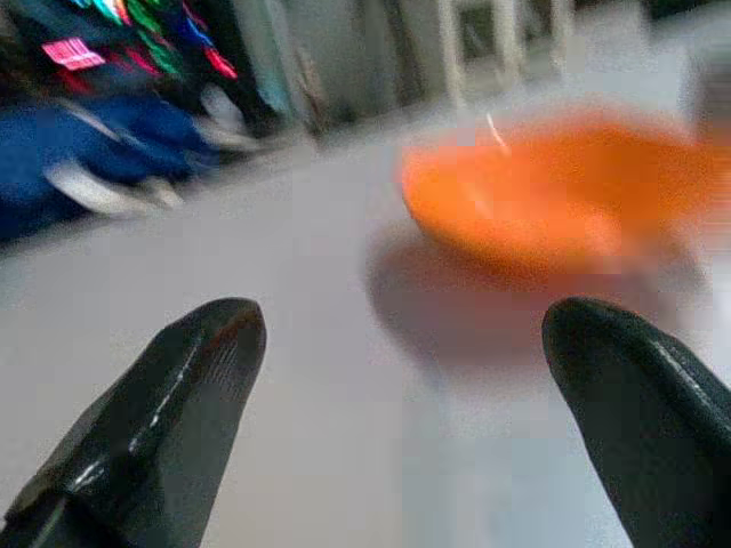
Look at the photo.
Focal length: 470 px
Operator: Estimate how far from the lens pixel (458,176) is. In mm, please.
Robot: 319mm or so.
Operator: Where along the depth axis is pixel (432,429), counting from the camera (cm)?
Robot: That's 18.6cm.
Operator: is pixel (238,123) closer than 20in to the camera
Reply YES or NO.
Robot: NO
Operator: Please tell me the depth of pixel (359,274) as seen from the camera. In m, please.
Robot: 0.295m, roughly.
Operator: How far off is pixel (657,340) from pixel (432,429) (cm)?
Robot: It comes to 12.6cm.
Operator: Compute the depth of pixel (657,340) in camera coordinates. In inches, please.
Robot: That's 2.9in.
